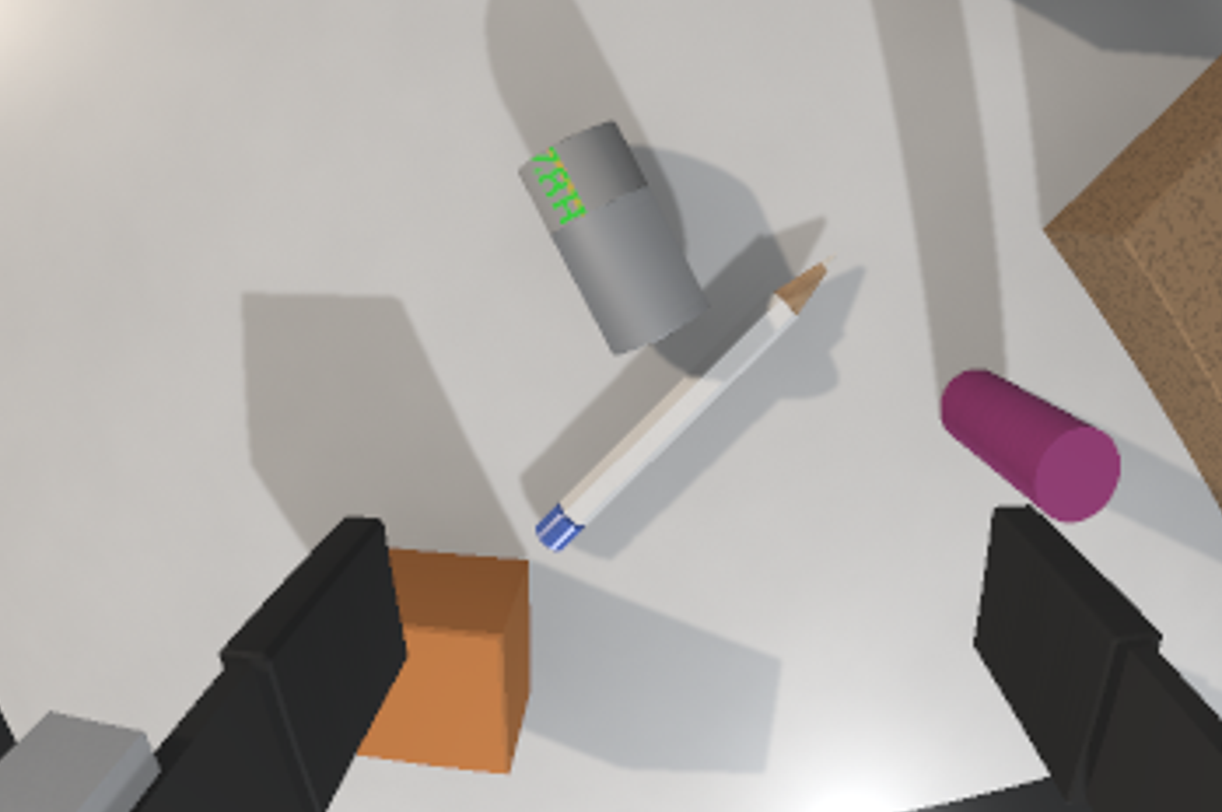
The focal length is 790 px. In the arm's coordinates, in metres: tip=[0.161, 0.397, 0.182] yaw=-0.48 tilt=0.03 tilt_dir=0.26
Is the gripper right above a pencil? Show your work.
Pencil: pixel (681, 407)
Where the gripper would land: (678, 435)
Gap right in the picture ≈ 0.001 m
Gap up in the picture ≈ 0.009 m
Picture right, in the arm's axes = (cos(yaw), sin(yaw)) = (cos(-0.48), sin(-0.48)) = (0.887, -0.462)
Picture up, in the arm's axes = (-sin(yaw), cos(yaw)) = (0.462, 0.887)
Move = gap right × picture right + gap up × picture up = 0.001 × (0.887, -0.462) + 0.009 × (0.462, 0.887) = (0.005, 0.008) m
Target = tip + move = (0.161, 0.397) + (0.005, 0.008) = (0.166, 0.405) m
Distance to move = √(0.005² + 0.008²) = 0.009 m
Lined up (within 0.02 m)? 0.009 < 0.02, so yes
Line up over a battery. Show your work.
Battery: pixel (614, 239)
Where the gripper would land: (678, 435)
Gap right in the picture ≈ -0.013 m
Gap up in the picture ≈ 0.052 m
Picture right, in the arm's axes = (cos(yaw), sin(yaw)) = (cos(-0.48), sin(-0.48)) = (0.887, -0.462)
Picture up, in the arm's axes = (-sin(yaw), cos(yaw)) = (0.462, 0.887)
Move = gap right × picture right + gap up × picture up = -0.013 × (0.887, -0.462) + 0.052 × (0.462, 0.887) = (0.012, 0.052) m
Target = tip + move = (0.161, 0.397) + (0.012, 0.052) = (0.173, 0.449) m
Distance to move = √(0.012² + 0.052²) = 0.053 m
Lined up before moving (within 0.02 m)? 0.053 ≥ 0.02, so no
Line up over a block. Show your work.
Block: pixel (456, 663)
Where the gripper would land: (678, 435)
Gap right in the picture ≈ -0.055 m
Gap up in the picture ≈ -0.044 m
Picture right, in the arm's axes = (cos(yaw), sin(yaw)) = (cos(-0.48), sin(-0.48)) = (0.887, -0.462)
Picture up, in the arm's axes = (-sin(yaw), cos(yaw)) = (0.462, 0.887)
Move = gap right × picture right + gap up × picture up = -0.055 × (0.887, -0.462) + (-0.044) × (0.462, 0.887) = (-0.069, -0.014) m
Target = tip + move = (0.161, 0.397) + (-0.069, -0.014) = (0.092, 0.383) m
Distance to move = √((-0.069)² + (-0.014)²) = 0.070 m
Lined up before moving (within 0.02 m)? 0.070 ≥ 0.02, so no
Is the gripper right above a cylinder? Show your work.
Cylinder: pixel (1031, 446)
Where the gripper would land: (678, 435)
Gap right in the picture ≈ 0.074 m
Gap up in the picture ≈ 0.010 m
Picture right, in the arm's axes = (cos(yaw), sin(yaw)) = (cos(-0.48), sin(-0.48)) = (0.887, -0.462)
Picture up, in the arm's axes = (-sin(yaw), cos(yaw)) = (0.462, 0.887)
Move = gap right × picture right + gap up × picture up = 0.074 × (0.887, -0.462) + 0.010 × (0.462, 0.887) = (0.070, -0.025) m
Target = tip + move = (0.161, 0.397) + (0.070, -0.025) = (0.231, 0.372) m
Distance to move = √(0.070² + (-0.025)²) = 0.074 m
Lined up (within 0.02 m)? 0.074 ≥ 0.02, so no
